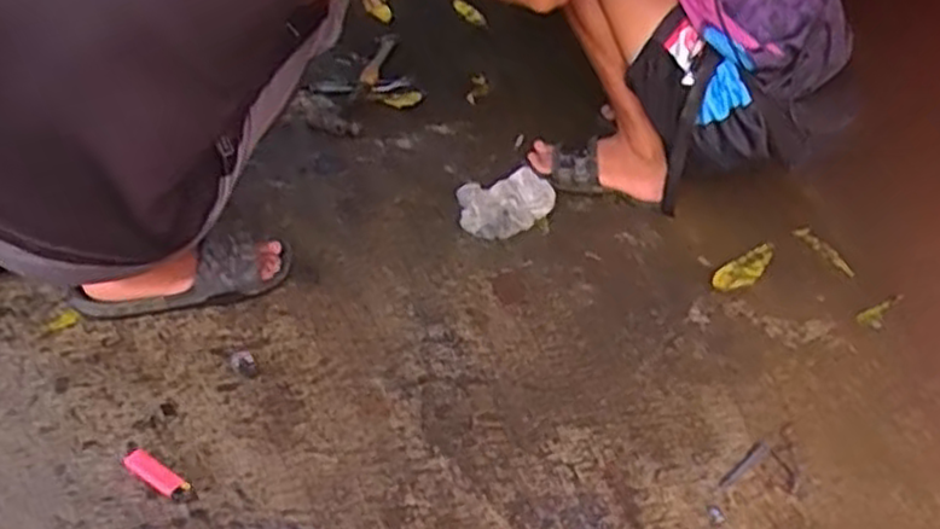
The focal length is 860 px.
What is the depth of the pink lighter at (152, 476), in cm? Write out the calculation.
Edges: (126, 455), (183, 497)
True size ≈ 7.4 cm
Size in the image = √((183 − 126)² + (497 − 455)²) = 71 px
Distance = focal length × true size ÷ size in the image = 860 × 7.4 ÷ 71 = 89.6 cm
